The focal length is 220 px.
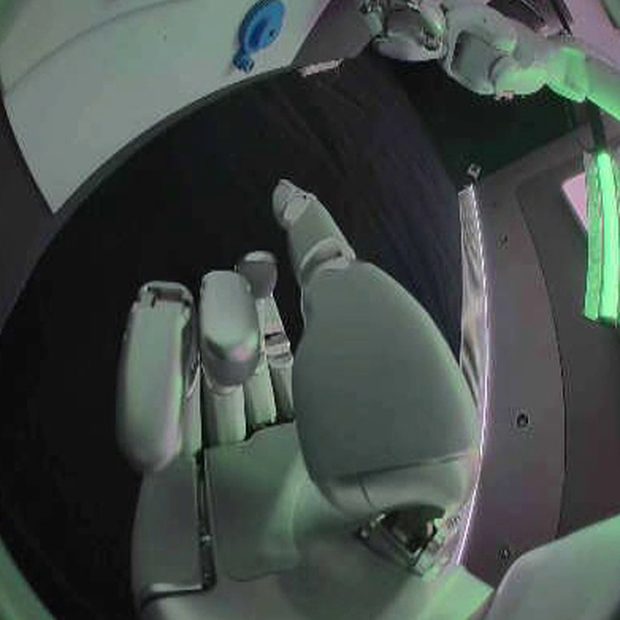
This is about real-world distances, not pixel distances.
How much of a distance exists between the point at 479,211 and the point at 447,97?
3.785 feet

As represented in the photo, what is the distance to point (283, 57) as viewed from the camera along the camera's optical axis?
0.253 m

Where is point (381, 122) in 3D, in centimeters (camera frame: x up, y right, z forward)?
(106.7, 51.0, 125.2)

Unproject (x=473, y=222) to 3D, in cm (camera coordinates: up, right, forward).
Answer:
(77.5, 186.4, 194.0)

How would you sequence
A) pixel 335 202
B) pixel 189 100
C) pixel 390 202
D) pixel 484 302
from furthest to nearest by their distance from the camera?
pixel 484 302, pixel 390 202, pixel 335 202, pixel 189 100

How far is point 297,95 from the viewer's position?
802 mm

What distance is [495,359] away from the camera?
130.6 cm

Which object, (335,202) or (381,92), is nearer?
(335,202)

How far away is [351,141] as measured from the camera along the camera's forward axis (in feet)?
3.247

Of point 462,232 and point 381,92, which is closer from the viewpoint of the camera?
point 381,92

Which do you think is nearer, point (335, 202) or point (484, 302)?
point (335, 202)

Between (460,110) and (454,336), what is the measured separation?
7.096 ft

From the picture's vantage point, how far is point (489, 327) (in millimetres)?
1435

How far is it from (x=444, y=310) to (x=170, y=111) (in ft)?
5.567

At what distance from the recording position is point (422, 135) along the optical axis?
1.786 meters

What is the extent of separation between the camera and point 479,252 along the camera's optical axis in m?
1.752

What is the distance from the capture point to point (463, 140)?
1.906 meters

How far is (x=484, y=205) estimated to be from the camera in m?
1.891

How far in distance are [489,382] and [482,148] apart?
2276 millimetres

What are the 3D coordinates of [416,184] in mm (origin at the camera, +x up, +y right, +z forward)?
(760, 813, 1408)

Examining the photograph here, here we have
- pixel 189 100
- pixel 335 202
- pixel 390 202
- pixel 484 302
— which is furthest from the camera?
pixel 484 302

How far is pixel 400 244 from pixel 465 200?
195.8 centimetres

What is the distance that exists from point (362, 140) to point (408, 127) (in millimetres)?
968
